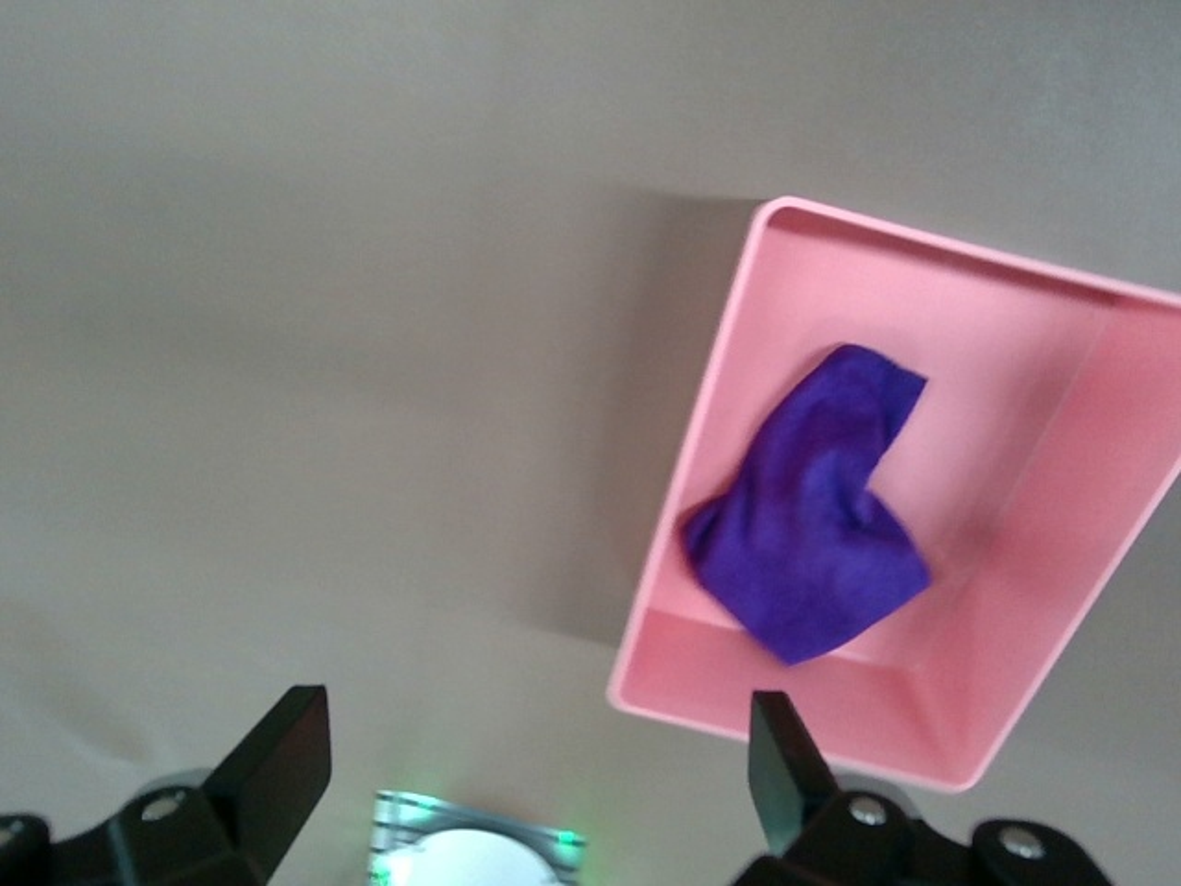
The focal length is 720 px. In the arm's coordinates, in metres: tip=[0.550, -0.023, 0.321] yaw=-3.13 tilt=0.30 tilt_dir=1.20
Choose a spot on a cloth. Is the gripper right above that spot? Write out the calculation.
Cloth: pixel (798, 549)
Where the gripper would land: (630, 345)
Error right in the image ≈ 0.114 m
Error up in the image ≈ -0.130 m
Image right, in the arm's axes = (cos(yaw), sin(yaw)) = (cos(-3.13), sin(-3.13)) = (-1.000, -0.012)
Image up, in the arm's axes = (-sin(yaw), cos(yaw)) = (0.012, -1.000)
Move = error right * image right + error up * image up = 0.114 * (-1.000, -0.012) + (-0.130) * (0.012, -1.000) = (-0.116, 0.129) m
Goal = tip + move = (0.550, -0.023) + (-0.116, 0.129) = (0.434, 0.106) m
Length of the move = sqrt((-0.116)^2 + 0.129^2) = 0.173 m
Lined up (within 0.02 m)? 0.173 >= 0.02, so no
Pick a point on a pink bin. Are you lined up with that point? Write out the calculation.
Pink bin: pixel (1036, 456)
Where the gripper would land: (630, 345)
Error right in the image ≈ 0.264 m
Error up in the image ≈ -0.068 m
Image right, in the arm's axes = (cos(yaw), sin(yaw)) = (cos(-3.13), sin(-3.13)) = (-1.000, -0.012)
Image up, in the arm's axes = (-sin(yaw), cos(yaw)) = (0.012, -1.000)
Move = error right * image right + error up * image up = 0.264 * (-1.000, -0.012) + (-0.068) * (0.012, -1.000) = (-0.265, 0.065) m
Goal = tip + move = (0.550, -0.023) + (-0.265, 0.065) = (0.285, 0.042) m
Length of the move = sqrt((-0.265)^2 + 0.065^2) = 0.273 m
Lined up (within 0.02 m)? 0.273 >= 0.02, so no
